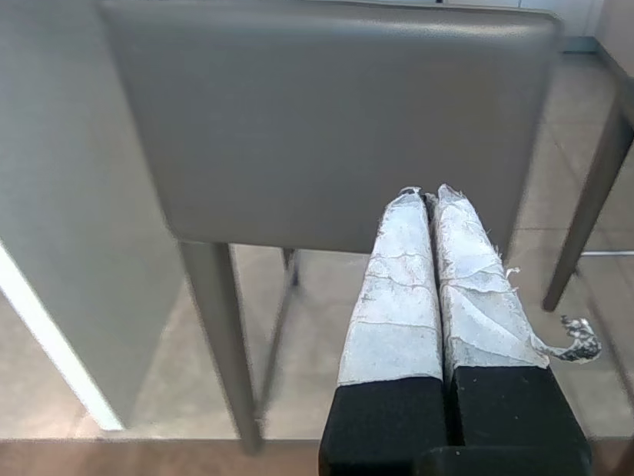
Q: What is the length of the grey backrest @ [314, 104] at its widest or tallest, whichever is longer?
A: ~348mm
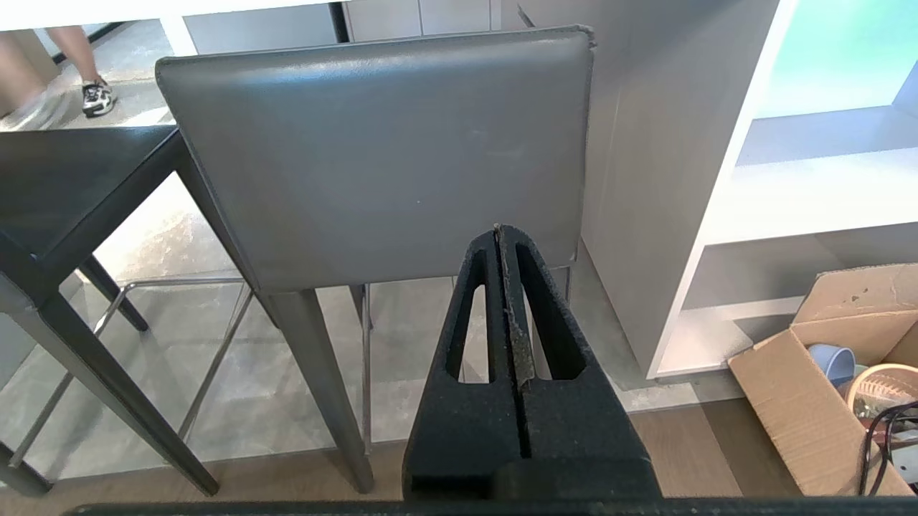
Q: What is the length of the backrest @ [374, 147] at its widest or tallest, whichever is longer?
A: ~355mm
